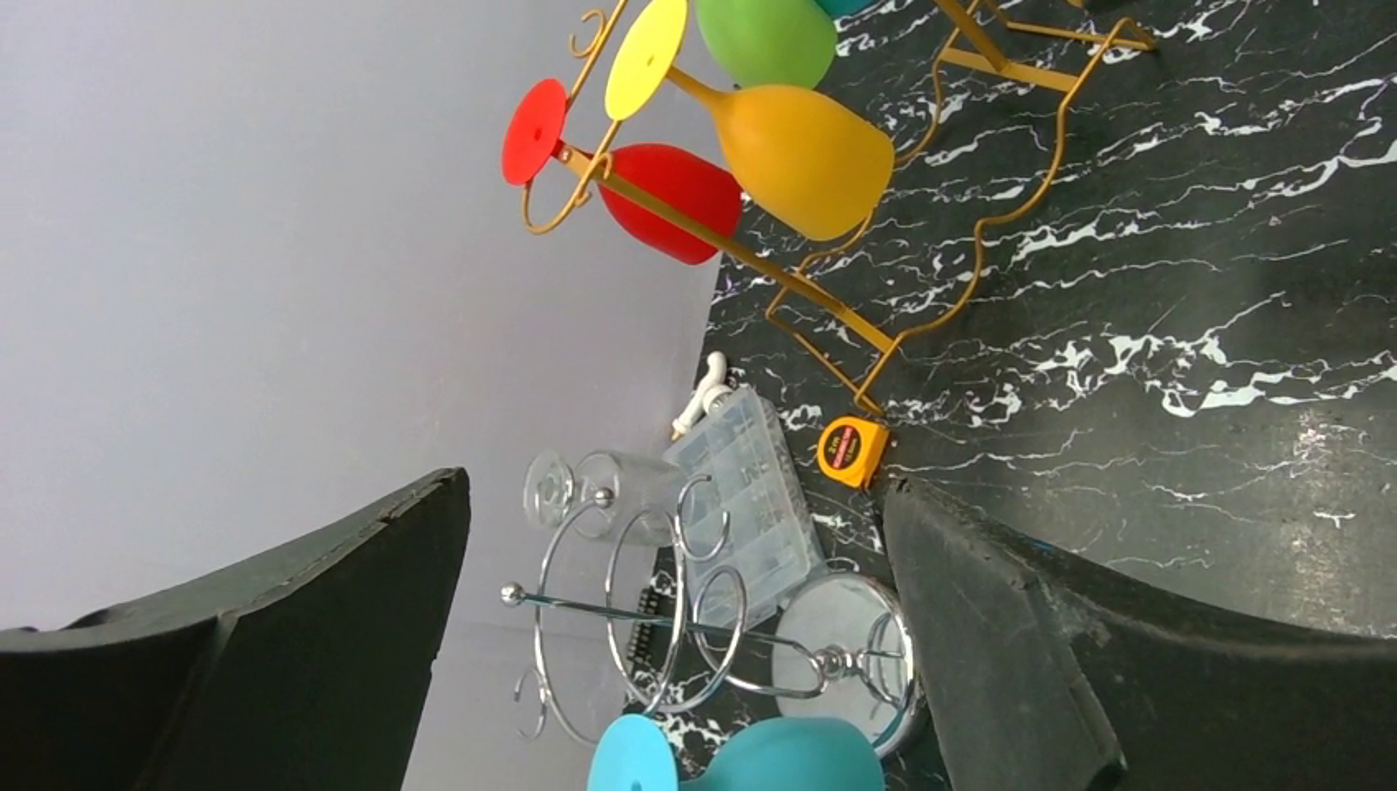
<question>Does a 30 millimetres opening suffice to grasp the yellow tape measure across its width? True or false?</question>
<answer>False</answer>
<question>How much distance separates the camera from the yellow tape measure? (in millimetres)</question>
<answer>Roughly 612 millimetres</answer>
